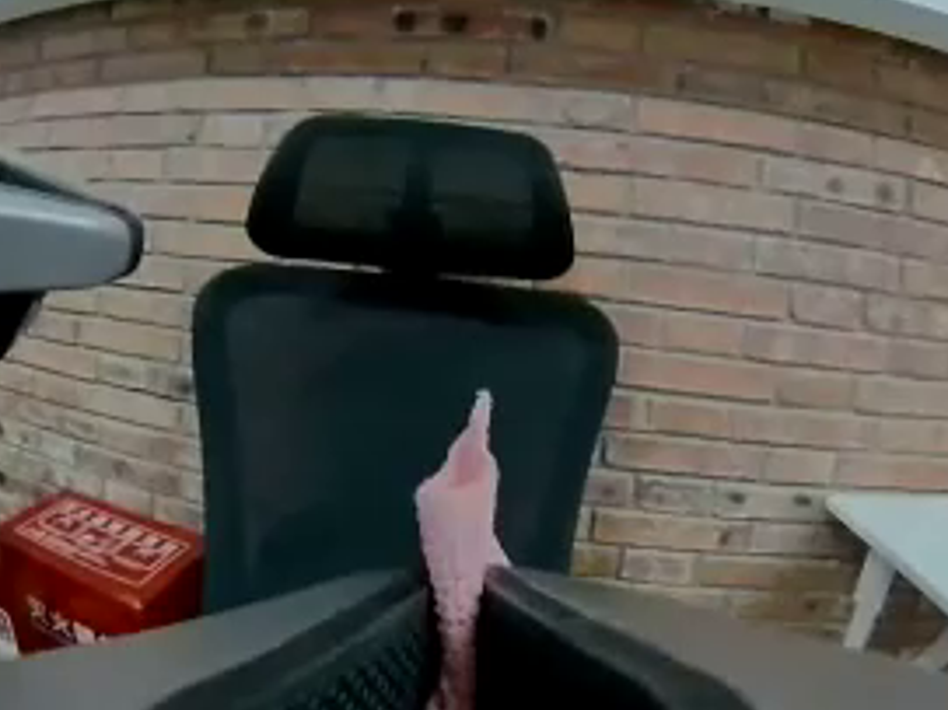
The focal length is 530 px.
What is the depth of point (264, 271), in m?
0.690
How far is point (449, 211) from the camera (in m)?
0.600
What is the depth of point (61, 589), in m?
0.676
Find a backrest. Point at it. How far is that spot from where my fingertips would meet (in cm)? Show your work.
Where the fingertips would meet: pixel (424, 550), depth: about 10.7 cm
Backrest: pixel (334, 382), depth: about 66.6 cm
Ahead = object depth - fingertip depth = 66.6 - 10.7 = 55.9 cm
Right of the fingertips: about -15.1 cm
Down from the fingertips: about 5.2 cm
Straight-line distance = sqrt(ahead^2 + right^2 + down^2) = sqrt(55.9^2 + (-15.1)^2 + 5.2^2) = 58.1 cm
